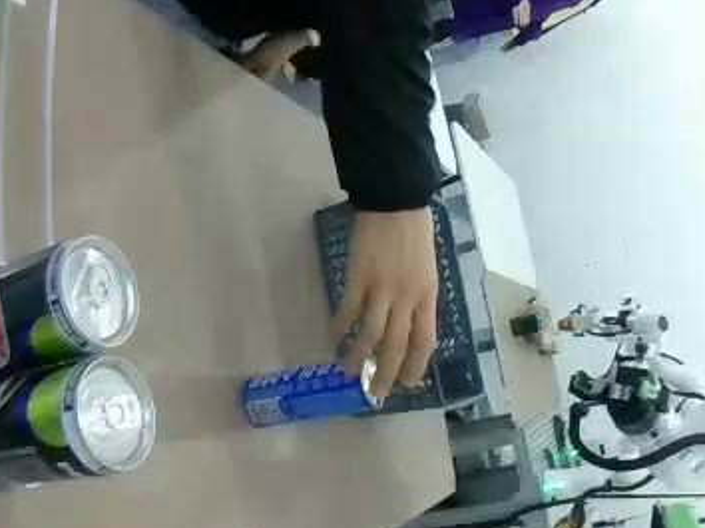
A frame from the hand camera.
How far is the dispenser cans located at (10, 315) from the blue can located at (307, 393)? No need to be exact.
37 centimetres.
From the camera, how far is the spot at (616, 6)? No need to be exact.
415 centimetres.
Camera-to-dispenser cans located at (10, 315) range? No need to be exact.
33 centimetres.
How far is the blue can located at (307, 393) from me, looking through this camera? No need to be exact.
66 centimetres.
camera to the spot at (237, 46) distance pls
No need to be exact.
94 centimetres.
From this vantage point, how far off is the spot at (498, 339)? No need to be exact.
252 centimetres.
